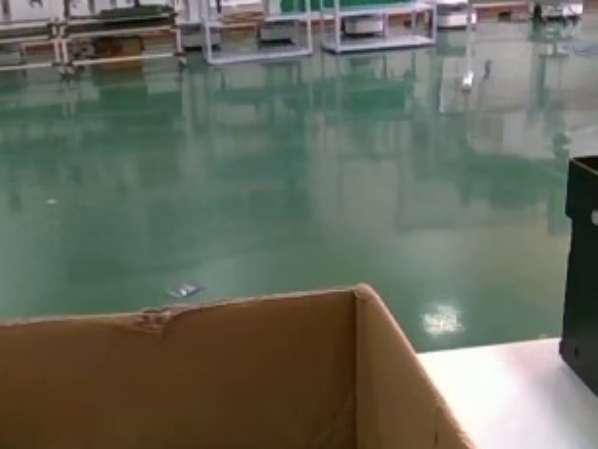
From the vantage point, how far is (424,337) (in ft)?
7.178

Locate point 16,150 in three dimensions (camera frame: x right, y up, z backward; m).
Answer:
(-1.592, 0.417, -4.137)

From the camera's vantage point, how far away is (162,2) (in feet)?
19.746

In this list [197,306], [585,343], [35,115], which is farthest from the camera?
[35,115]

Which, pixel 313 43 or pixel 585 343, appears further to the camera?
pixel 313 43

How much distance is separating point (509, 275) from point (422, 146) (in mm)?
1496

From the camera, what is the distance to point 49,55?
243.74 inches

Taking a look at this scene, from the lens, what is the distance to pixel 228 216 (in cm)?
312.7

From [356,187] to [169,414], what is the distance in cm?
303.5

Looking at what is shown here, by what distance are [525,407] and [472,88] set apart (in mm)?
4659

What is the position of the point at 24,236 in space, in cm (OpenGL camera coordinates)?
(-111.6, -4.8, -299.4)

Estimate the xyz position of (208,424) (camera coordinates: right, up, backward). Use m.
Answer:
(-0.049, -0.108, -0.413)

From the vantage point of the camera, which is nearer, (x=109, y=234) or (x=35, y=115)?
(x=109, y=234)

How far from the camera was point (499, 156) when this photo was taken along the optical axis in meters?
3.742

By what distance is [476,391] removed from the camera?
0.589 metres

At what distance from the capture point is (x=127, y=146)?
414.1 cm

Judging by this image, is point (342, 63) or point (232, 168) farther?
point (342, 63)

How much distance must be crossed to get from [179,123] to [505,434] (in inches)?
163.84

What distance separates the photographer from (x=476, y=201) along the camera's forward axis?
3.217 m

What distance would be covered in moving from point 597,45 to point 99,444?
620.0 centimetres

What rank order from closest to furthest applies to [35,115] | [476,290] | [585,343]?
[585,343] → [476,290] → [35,115]

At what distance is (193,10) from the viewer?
615.2 centimetres

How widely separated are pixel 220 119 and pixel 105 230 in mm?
1688
